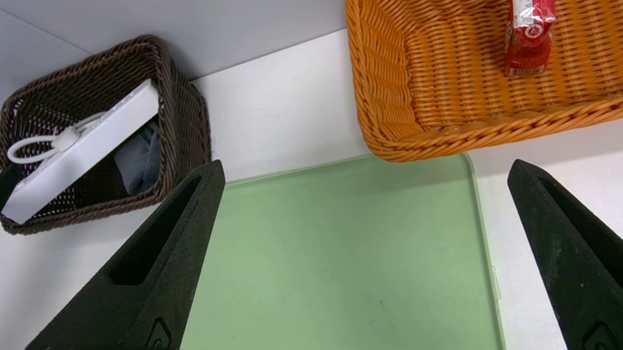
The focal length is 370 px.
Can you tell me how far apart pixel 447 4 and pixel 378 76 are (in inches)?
4.45

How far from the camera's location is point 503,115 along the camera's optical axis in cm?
34.2

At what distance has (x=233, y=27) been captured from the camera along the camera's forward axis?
441mm

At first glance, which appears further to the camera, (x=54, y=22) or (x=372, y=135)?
(x=54, y=22)

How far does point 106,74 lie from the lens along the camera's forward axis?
19.45 inches

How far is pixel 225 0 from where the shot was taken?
39.7 centimetres

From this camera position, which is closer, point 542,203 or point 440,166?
point 542,203

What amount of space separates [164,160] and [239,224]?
0.120m

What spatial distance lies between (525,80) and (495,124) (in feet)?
0.338

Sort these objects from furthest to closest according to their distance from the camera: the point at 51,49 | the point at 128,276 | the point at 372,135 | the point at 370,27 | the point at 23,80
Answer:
the point at 23,80
the point at 51,49
the point at 370,27
the point at 372,135
the point at 128,276

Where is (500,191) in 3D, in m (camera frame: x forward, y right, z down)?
(0.346, 0.181, 0.016)

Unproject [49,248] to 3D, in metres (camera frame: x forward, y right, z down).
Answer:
(0.613, -0.419, 0.119)

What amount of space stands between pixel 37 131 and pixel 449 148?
0.573 m

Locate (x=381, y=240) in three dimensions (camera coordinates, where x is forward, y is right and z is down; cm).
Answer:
(38.2, 7.3, 6.8)

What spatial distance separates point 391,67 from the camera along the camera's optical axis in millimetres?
380

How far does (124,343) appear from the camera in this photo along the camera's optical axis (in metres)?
0.061

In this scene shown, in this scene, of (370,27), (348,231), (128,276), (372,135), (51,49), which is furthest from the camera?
(51,49)

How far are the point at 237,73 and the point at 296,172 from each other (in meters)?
0.176

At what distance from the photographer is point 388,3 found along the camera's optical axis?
1.231 ft

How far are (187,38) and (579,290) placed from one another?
47.1cm

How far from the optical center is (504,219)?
33.9cm

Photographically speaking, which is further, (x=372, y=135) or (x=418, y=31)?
(x=418, y=31)

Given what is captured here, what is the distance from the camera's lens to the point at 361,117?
1.070ft
